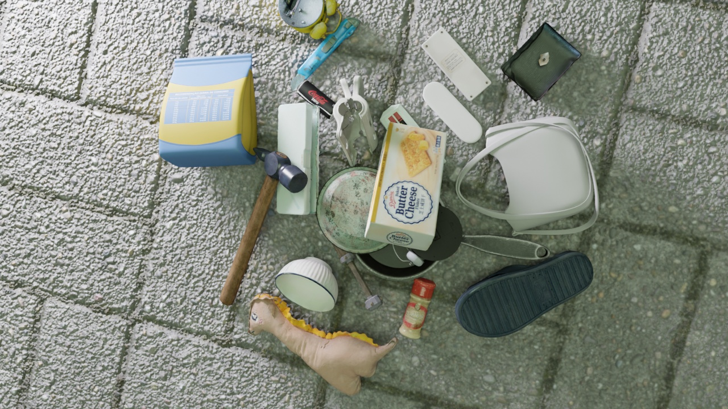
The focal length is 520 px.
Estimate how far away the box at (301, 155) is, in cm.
93.3
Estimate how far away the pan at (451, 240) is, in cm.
93.5
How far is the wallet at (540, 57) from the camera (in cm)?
91.4
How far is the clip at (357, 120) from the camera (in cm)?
91.8
